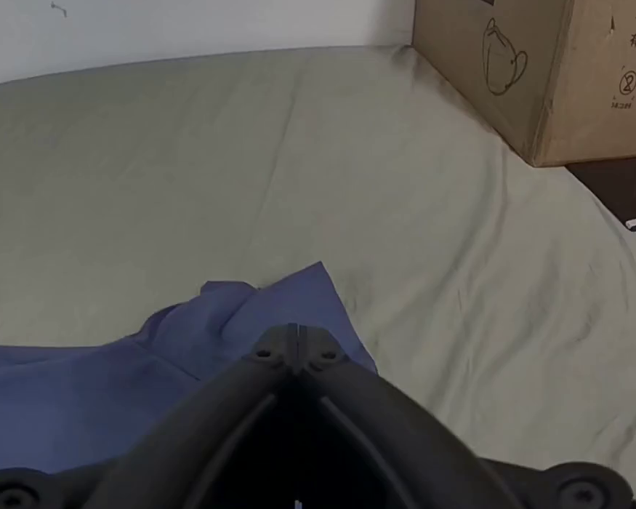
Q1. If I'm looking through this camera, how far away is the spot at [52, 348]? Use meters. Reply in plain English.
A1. The camera is 0.334 m from the spot at [52, 348].

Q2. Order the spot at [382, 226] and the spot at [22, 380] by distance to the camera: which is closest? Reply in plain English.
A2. It looks like the spot at [22, 380] is nearer.

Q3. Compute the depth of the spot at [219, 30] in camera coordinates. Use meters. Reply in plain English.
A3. About 0.899 m from the camera.

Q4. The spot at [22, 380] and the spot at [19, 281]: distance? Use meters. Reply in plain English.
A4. Around 0.136 m.

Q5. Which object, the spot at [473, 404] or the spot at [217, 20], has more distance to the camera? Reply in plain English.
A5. The farther one is the spot at [217, 20].

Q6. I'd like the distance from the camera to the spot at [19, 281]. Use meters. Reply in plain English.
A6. Roughly 0.387 m.

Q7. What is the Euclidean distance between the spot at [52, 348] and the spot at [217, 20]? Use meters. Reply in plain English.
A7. Looks like 0.864 m.

